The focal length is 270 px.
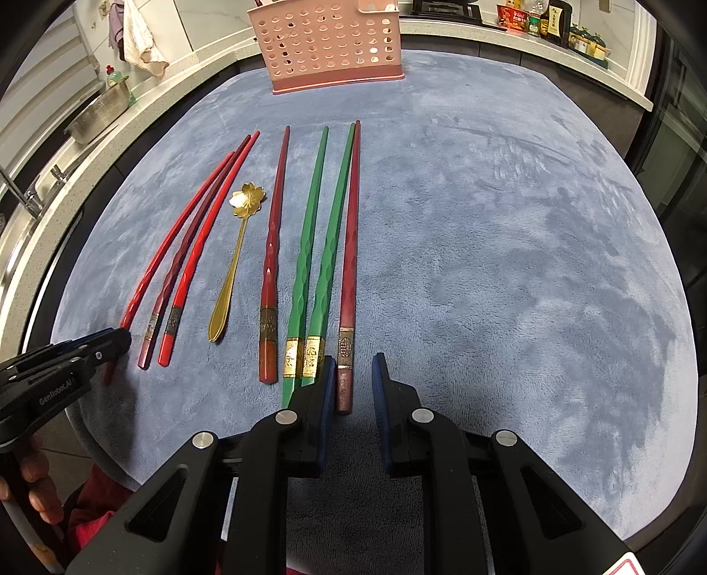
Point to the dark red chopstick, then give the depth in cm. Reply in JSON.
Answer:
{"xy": [350, 248], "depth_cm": 15.3}

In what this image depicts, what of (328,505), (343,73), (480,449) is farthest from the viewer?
(343,73)

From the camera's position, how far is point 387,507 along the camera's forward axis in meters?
0.09

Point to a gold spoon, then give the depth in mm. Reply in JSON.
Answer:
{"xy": [239, 248], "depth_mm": 168}

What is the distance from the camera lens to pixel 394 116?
0.717ft

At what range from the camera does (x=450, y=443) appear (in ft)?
0.21

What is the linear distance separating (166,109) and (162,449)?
0.61 metres

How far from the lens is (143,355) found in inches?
5.50

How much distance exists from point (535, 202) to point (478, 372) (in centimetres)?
12.9

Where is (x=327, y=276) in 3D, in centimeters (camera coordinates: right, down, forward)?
(-1.5, -1.1, 14.6)

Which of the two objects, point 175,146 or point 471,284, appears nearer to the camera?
point 471,284

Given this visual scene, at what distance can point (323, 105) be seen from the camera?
9.88 inches

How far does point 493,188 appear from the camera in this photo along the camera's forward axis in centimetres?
16.3

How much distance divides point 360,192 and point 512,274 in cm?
10.9

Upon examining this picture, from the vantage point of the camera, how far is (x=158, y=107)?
34.2 cm

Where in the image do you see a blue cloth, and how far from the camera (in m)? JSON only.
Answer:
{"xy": [508, 248], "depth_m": 0.140}

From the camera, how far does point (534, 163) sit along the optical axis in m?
0.17

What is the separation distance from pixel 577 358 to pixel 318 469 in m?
0.13

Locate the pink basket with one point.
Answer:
(327, 44)

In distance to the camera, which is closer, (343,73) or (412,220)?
(412,220)

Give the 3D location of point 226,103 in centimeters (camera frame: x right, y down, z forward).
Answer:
(-20.8, -31.1, 32.2)
